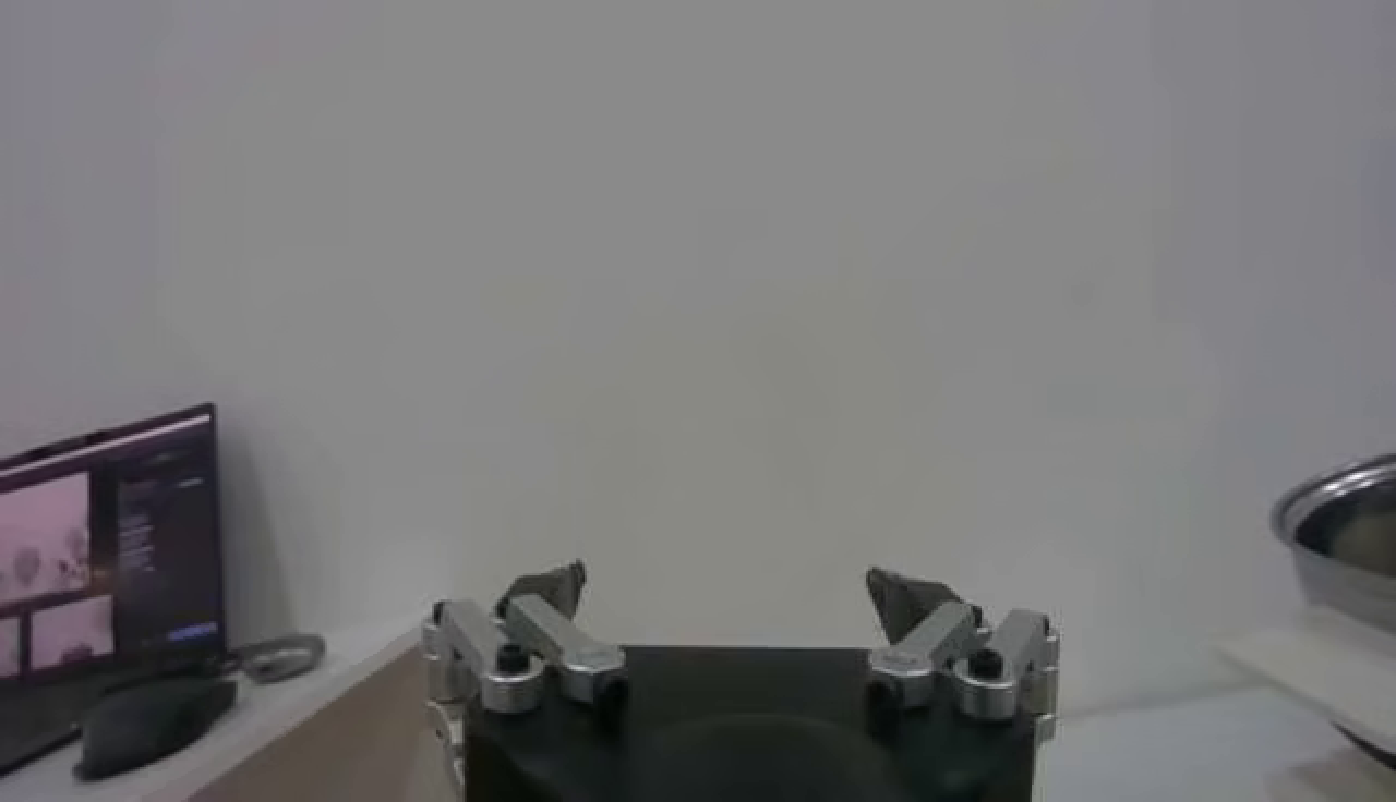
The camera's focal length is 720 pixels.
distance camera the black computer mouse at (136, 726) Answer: About 0.435 meters.
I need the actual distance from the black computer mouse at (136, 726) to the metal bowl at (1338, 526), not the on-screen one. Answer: About 0.672 meters.
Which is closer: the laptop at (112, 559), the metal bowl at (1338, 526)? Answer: The metal bowl.
